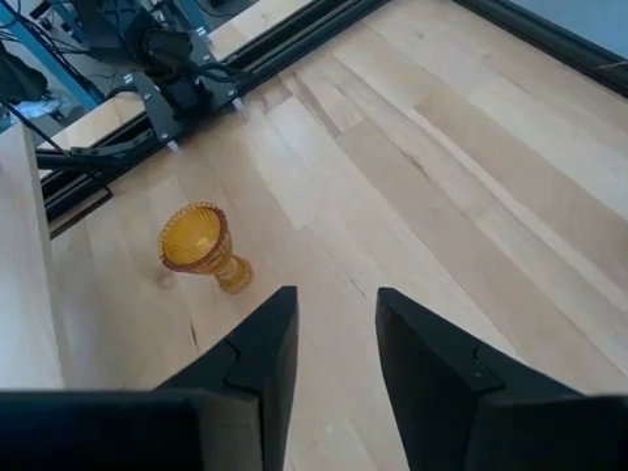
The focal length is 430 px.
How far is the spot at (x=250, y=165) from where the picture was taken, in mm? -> 523
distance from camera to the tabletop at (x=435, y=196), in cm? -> 42.3
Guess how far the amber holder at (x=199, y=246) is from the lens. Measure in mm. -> 373
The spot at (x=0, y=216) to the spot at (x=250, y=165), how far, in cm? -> 26.4
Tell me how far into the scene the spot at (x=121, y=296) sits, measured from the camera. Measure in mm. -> 482
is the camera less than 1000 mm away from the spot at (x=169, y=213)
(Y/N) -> Y
